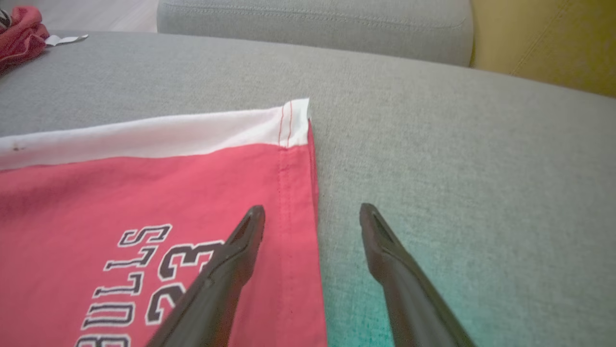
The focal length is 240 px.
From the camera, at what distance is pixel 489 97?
196 millimetres

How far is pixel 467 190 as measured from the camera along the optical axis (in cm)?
14.3

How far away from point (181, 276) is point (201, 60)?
209 mm

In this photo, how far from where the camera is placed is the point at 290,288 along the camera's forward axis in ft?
0.330

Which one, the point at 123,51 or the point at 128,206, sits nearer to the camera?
the point at 128,206

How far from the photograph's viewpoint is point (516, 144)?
16.5cm

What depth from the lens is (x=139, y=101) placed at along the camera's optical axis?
7.42 inches

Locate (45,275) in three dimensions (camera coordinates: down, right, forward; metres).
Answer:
(0.038, -0.121, 0.103)

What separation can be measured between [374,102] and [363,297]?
14.3 cm

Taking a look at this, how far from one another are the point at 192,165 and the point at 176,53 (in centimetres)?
16.6

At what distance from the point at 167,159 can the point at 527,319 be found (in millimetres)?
211

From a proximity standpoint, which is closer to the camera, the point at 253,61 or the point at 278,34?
the point at 253,61

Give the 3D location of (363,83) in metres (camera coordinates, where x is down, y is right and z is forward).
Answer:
(-0.094, 0.047, 0.202)

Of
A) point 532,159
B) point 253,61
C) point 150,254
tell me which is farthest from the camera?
point 253,61

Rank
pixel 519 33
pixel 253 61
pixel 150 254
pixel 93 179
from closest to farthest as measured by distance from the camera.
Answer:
1. pixel 150 254
2. pixel 93 179
3. pixel 253 61
4. pixel 519 33

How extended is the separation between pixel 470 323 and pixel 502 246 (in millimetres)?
47

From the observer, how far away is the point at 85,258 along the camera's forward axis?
0.354 ft

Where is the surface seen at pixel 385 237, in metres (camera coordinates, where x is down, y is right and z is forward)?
(0.017, 0.029, 0.089)

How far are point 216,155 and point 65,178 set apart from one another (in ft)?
0.285

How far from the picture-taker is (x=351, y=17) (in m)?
0.351

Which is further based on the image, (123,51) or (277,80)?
(123,51)

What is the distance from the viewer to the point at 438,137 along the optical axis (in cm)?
16.6

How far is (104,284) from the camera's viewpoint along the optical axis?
0.329 ft
